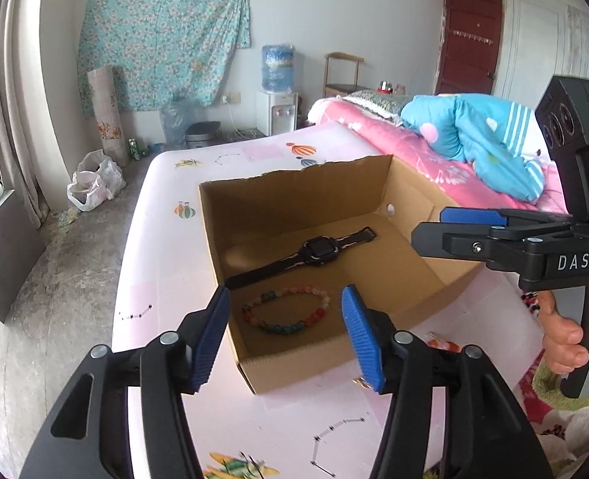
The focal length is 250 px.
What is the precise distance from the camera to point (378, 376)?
0.066m

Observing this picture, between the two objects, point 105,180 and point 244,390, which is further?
point 105,180

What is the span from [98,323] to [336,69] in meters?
2.512

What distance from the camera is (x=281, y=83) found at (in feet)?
5.342

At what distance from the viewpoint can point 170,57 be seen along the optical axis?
130.7 centimetres

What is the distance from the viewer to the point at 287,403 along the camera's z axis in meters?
0.212

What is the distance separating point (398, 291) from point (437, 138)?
51.1 centimetres

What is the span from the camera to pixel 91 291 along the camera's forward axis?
0.768 metres

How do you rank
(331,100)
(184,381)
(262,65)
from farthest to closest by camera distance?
(262,65) > (331,100) > (184,381)

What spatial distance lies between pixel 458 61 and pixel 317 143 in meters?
2.845

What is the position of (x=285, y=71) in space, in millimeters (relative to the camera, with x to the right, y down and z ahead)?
(-55, -1249, 1570)

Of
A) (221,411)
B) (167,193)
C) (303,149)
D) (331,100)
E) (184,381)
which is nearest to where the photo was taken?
(184,381)

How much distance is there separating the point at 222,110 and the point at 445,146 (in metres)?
1.754

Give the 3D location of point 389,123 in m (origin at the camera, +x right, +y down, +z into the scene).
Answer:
(0.325, -0.390, 0.740)

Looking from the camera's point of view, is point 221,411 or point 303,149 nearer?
point 221,411

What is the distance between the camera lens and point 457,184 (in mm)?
475

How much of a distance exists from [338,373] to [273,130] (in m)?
1.951

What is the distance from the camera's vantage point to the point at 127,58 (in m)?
1.140

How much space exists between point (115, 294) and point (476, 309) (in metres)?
1.089

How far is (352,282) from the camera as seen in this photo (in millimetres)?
322

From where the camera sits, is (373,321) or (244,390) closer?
(373,321)

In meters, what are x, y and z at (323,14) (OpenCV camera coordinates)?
(0.272, -1.903, 1.483)

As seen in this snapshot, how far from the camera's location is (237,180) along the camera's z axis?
293 mm
